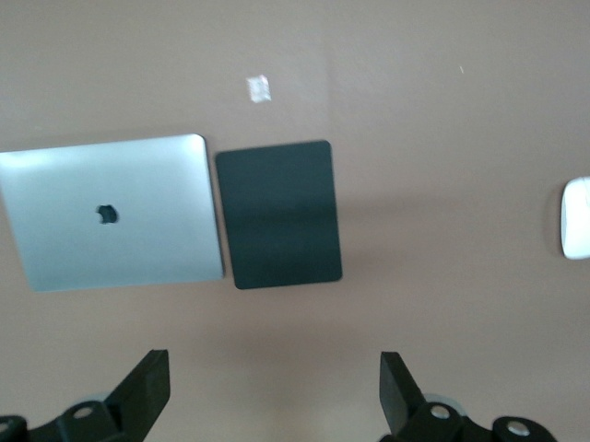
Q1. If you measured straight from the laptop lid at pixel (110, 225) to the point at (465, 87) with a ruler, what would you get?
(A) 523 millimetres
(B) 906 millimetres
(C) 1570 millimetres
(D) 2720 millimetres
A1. (A)

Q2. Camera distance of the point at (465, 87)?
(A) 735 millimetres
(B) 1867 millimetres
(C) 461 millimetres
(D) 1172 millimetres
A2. (C)

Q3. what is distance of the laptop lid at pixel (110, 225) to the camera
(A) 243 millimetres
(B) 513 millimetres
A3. (B)

